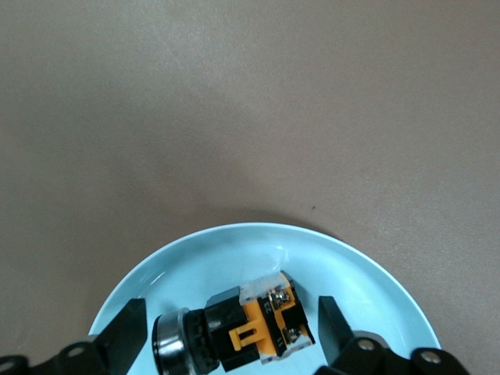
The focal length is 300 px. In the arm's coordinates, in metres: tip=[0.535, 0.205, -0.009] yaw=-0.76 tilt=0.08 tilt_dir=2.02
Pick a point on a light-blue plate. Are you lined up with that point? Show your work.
Light-blue plate: pixel (211, 261)
Going straight down, the gripper lands at: (233, 305)
Gap right in the image ≈ -0.012 m
Gap up in the image ≈ 0.024 m
Image right, in the arm's axes = (cos(yaw), sin(yaw)) = (cos(-0.76), sin(-0.76)) = (0.725, -0.689)
Image up, in the arm's axes = (-sin(yaw), cos(yaw)) = (0.689, 0.725)
Move = gap right × image right + gap up × image up = -0.012 × (0.725, -0.689) + 0.024 × (0.689, 0.725) = (0.008, 0.026) m
New position = tip + move = (0.535, 0.205) + (0.008, 0.026) = (0.543, 0.231) m
Length of the move = √(0.008² + 0.026²) = 0.027 m
Lined up (within 0.02 m)? 0.027 ≥ 0.02, so no
